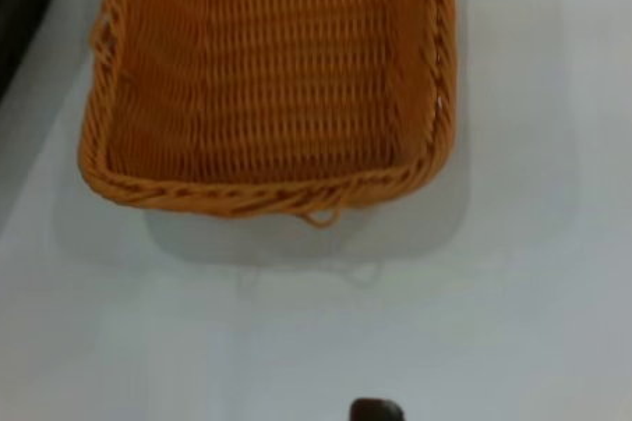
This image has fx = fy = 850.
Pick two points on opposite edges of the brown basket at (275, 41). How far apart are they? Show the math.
Real span ~ 19.6 cm
Opposite edges: (96, 53), (457, 56)
Span in the image = sqrt((457 - 96)**2 + (56 - 53)**2) = 361 px
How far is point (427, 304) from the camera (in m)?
0.47
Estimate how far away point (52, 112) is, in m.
0.57
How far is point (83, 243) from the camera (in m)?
0.53
